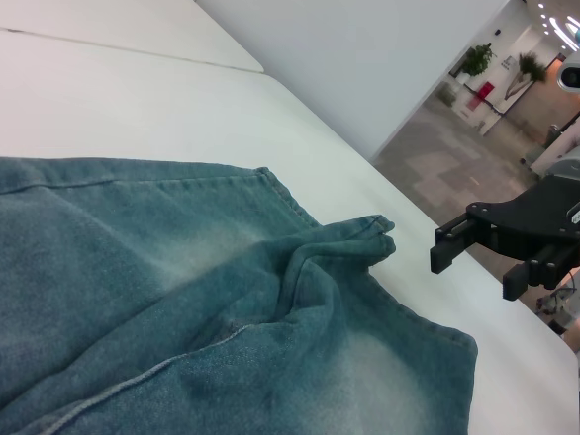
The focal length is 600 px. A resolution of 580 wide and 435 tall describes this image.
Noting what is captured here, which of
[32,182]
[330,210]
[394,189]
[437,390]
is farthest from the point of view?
[394,189]

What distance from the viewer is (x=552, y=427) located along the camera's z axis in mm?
544

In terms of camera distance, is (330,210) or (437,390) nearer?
(437,390)

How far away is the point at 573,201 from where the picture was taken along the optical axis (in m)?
0.458

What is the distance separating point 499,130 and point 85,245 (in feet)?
22.537

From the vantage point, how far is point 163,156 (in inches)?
19.04

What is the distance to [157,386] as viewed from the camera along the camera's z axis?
266mm

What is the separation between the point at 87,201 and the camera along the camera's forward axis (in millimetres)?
367

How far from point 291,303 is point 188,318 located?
3.02 inches

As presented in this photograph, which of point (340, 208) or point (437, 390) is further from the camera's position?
point (340, 208)

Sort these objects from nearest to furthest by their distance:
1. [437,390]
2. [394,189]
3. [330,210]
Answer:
[437,390] → [330,210] → [394,189]

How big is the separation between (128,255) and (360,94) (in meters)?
0.622

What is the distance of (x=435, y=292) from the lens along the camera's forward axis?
24.76 inches

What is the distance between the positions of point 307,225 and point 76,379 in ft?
1.051

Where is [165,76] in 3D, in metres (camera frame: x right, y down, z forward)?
(-0.127, -0.145, 0.624)

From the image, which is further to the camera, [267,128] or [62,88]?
[267,128]

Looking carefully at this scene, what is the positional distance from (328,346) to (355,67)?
1.993 ft

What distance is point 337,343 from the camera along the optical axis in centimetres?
38.2

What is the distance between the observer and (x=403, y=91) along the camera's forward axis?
875 mm

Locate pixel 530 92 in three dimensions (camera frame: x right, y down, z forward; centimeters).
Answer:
(264.0, -137.9, 674.3)

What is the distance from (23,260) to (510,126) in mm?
7070

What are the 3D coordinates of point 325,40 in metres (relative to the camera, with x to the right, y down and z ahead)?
(0.052, -0.263, 0.902)

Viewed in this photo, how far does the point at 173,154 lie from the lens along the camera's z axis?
49.6cm
